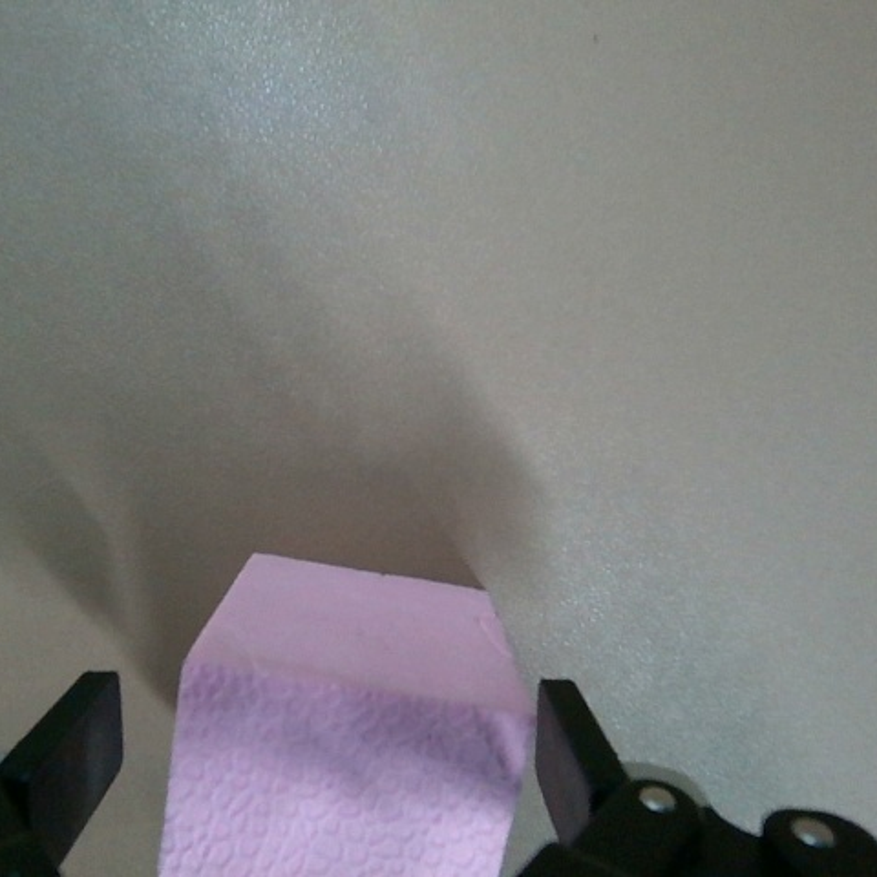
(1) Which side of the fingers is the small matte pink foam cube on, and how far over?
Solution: 0.7 centimetres to the right
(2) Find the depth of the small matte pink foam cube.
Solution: approx. 11.8 centimetres
